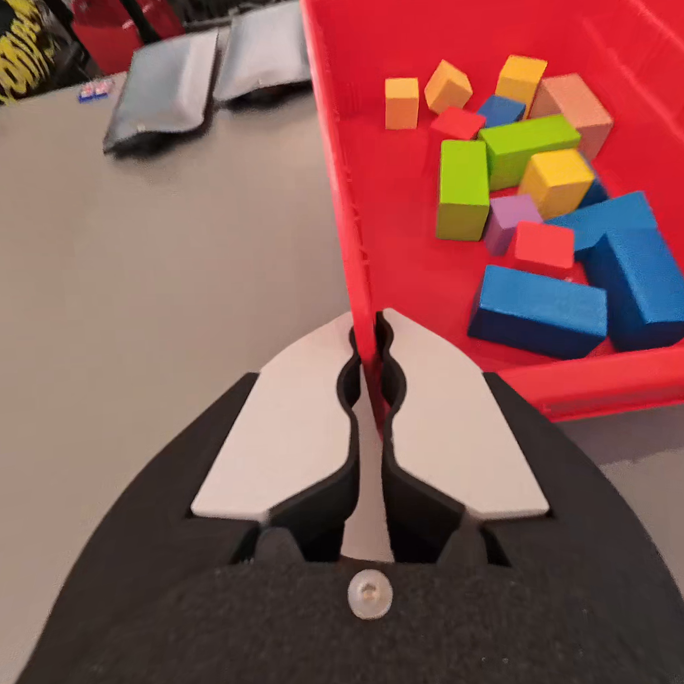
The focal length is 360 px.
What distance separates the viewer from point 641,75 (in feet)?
0.693

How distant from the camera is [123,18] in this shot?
178.9 centimetres

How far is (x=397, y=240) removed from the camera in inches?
9.18

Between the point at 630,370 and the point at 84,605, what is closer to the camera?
the point at 84,605

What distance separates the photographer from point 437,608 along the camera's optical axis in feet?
0.153

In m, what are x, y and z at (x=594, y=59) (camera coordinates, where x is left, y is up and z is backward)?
(-0.179, 0.200, -0.241)

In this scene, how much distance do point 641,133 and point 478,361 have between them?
0.186 metres

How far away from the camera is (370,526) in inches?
7.50

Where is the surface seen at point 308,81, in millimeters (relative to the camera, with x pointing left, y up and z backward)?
(32, 273, -387)

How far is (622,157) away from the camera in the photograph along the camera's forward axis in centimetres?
22.9

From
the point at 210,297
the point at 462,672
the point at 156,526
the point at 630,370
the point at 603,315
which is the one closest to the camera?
the point at 462,672

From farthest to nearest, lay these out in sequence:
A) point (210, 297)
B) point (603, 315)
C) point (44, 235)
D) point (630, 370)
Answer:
1. point (44, 235)
2. point (210, 297)
3. point (603, 315)
4. point (630, 370)

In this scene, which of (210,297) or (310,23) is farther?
(210,297)

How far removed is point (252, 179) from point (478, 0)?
21.7cm

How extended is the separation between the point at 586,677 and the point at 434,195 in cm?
25.4

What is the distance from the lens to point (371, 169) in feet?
0.872

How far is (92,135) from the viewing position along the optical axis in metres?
0.464

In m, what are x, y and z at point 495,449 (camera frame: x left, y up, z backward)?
(-0.032, -0.022, -0.072)

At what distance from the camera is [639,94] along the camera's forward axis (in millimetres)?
211

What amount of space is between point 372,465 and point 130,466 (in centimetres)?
15.4

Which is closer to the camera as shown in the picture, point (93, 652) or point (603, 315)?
point (93, 652)

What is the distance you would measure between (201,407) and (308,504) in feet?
0.656
